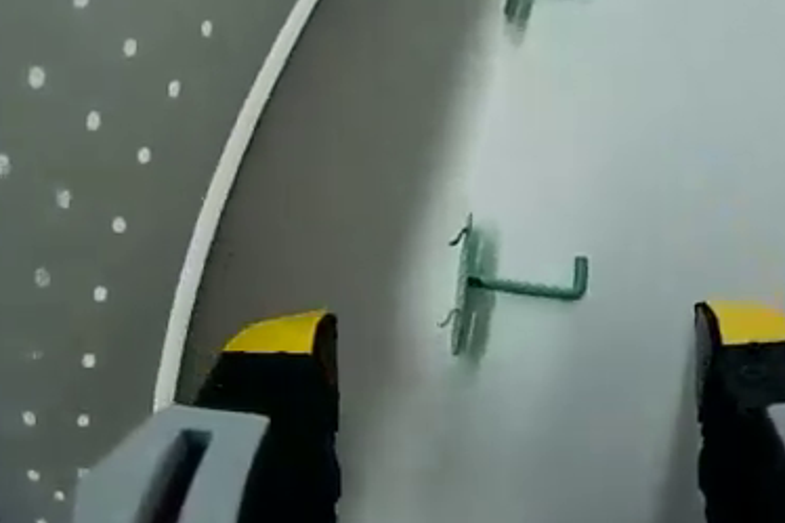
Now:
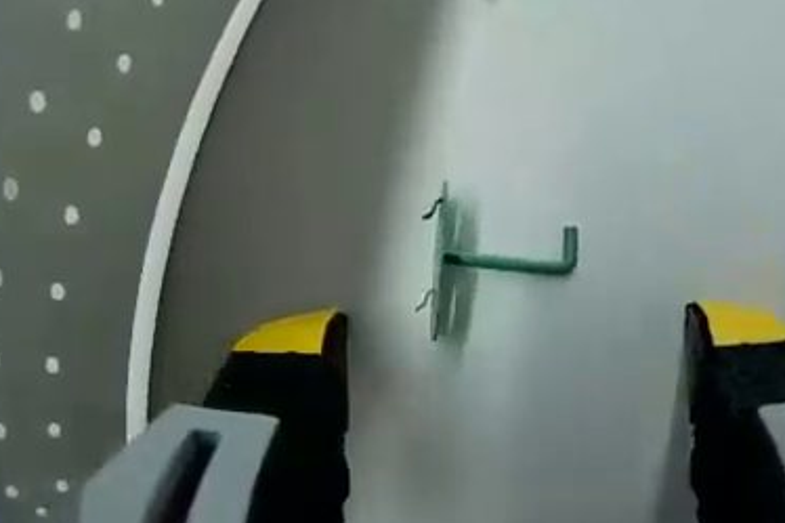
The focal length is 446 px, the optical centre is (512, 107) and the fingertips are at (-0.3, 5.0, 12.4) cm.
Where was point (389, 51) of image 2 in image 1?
[419, 92]
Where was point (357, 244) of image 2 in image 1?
[386, 267]
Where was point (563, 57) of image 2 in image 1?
[582, 100]
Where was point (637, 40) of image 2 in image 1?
[651, 84]
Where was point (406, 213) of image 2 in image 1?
[432, 240]
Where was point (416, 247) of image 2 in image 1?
[441, 271]
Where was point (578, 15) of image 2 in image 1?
[597, 61]
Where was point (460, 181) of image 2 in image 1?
[483, 213]
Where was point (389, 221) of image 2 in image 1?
[416, 247]
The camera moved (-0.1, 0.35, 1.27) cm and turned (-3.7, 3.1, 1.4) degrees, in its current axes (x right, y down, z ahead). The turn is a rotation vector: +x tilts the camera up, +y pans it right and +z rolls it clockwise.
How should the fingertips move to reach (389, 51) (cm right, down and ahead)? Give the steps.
Same point in image 1: (419, 92)
Lens distortion: too large to triangulate
Depth by eye ≈ 15.9 cm
Right of the camera ≈ -4.5 cm
Down from the camera ≈ -2.1 cm
Offset = (right, down, depth) - fingertips = (-4.5, -2.1, 15.9) - (-0.3, 5.0, 12.4) = (-4.2, -7.1, 3.5) cm
Between the fingers? no
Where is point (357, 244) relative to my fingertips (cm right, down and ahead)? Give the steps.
Same point in image 1: (386, 267)
Lens distortion: too large to triangulate
Depth by eye ≈ 13.0 cm
Right of the camera ≈ -4.9 cm
Down from the camera ≈ 4.3 cm
Offset = (right, down, depth) - fingertips = (-4.9, 4.3, 13.0) - (-0.3, 5.0, 12.4) = (-4.6, -0.7, 0.6) cm
Between the fingers? maybe
